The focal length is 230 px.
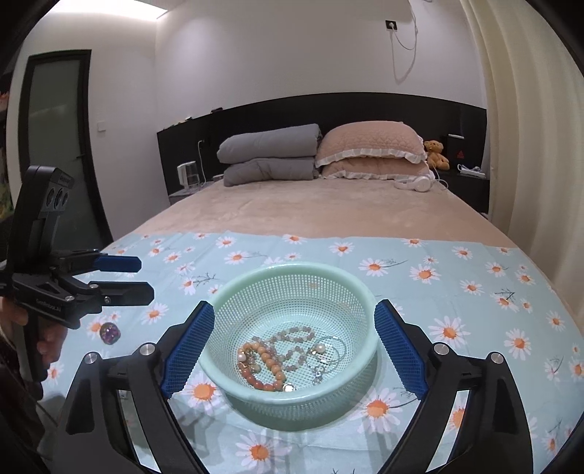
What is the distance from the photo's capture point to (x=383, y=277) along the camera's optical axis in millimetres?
389

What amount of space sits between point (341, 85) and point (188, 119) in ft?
4.538

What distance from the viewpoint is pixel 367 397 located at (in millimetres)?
194

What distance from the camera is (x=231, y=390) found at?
6.16 inches

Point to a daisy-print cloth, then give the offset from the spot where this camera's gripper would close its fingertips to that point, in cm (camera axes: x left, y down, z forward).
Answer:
(456, 291), offset (-28.9, 5.1, 18.1)

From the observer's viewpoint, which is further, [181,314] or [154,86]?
[154,86]

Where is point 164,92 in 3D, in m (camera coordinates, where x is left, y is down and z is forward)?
(1.306, -1.549, 1.647)

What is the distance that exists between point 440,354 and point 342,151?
128.4 centimetres

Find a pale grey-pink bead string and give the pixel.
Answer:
(298,334)

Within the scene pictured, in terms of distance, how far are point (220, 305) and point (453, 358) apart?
0.266 metres

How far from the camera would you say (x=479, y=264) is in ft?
1.198

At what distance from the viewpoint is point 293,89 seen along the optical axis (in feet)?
4.709

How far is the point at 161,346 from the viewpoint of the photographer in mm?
76

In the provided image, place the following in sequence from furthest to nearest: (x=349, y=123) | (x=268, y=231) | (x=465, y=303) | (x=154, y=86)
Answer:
(x=154, y=86) → (x=349, y=123) → (x=268, y=231) → (x=465, y=303)

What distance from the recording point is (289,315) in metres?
0.328

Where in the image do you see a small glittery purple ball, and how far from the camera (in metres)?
[110,332], 0.276 metres

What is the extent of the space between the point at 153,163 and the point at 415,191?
2.277 m

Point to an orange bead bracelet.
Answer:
(268,358)

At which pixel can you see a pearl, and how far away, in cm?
[323,350], 26.5 cm

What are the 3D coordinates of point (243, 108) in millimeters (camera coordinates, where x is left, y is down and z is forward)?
(382, -1082, 1554)

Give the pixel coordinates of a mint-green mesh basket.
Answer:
[263,276]

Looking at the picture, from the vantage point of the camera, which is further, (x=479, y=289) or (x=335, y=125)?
(x=335, y=125)

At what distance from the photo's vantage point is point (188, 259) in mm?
517
